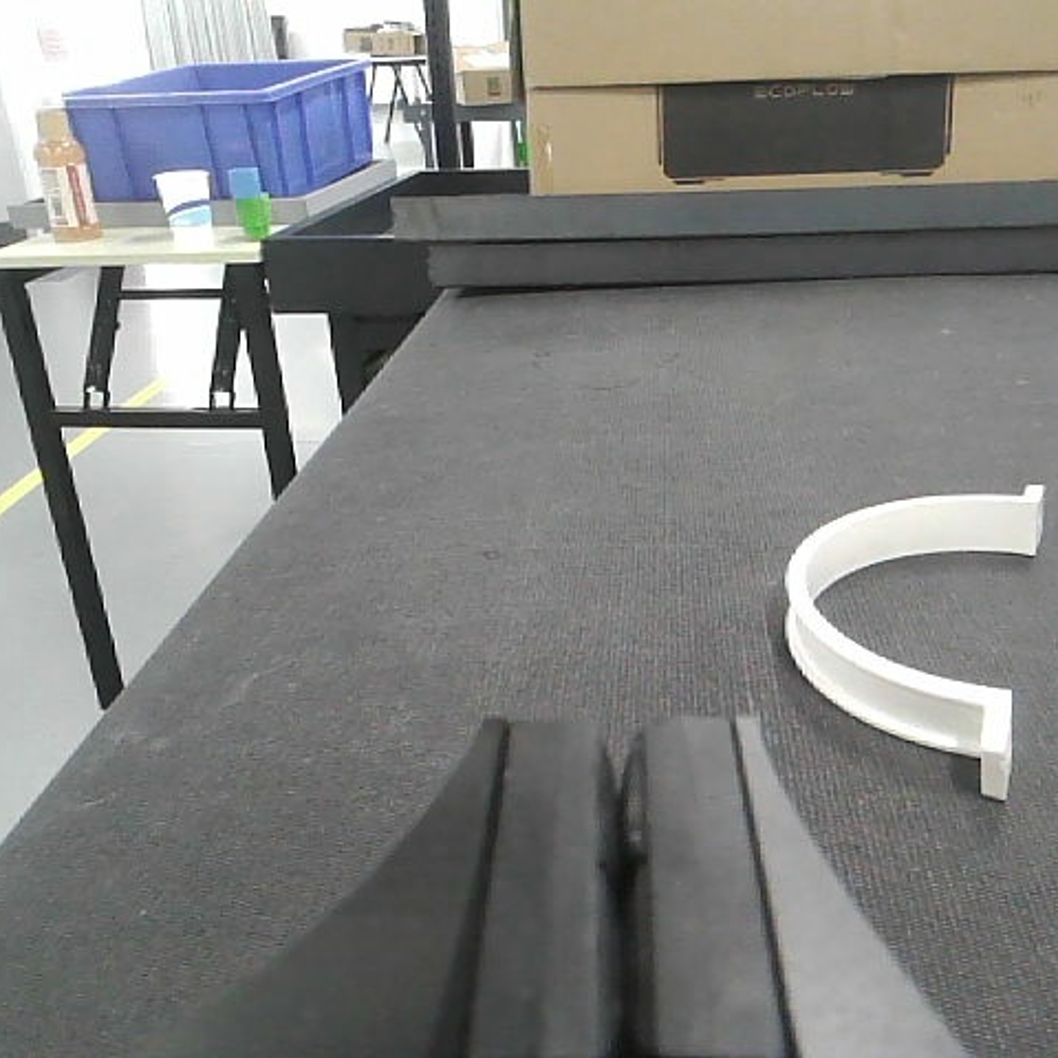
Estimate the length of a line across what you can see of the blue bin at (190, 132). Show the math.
True span ≈ 49.0 cm
Edges: (76, 136), (369, 127)
Span in the image = √((369 - 76)² + (136 - 127)²) = 293 px
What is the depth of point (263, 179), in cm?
165.6
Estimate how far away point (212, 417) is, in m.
1.639
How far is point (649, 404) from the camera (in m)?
0.692
